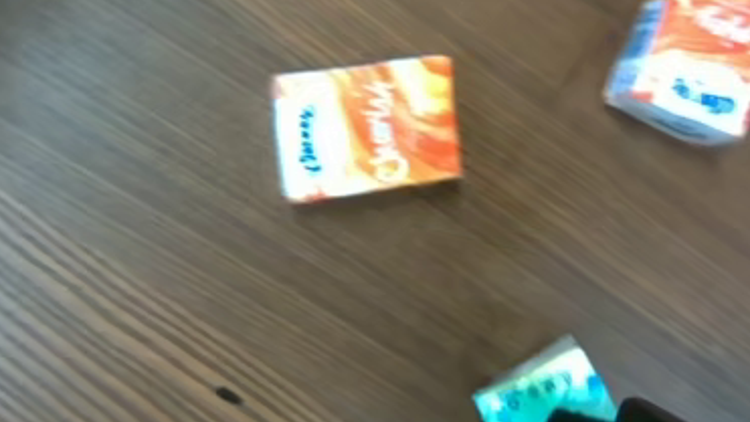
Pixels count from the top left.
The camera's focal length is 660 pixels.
Width of the small orange carton at (364, 120) please. (Unit: cm) Answer: Approximately 5.0 cm.
how long the small orange carton at (364, 120) in real life
(Unit: cm) Answer: Roughly 7.3 cm at its longest.
Find the depth of the teal packet. (Unit: cm) Answer: It's roughly 27.8 cm from the lens.
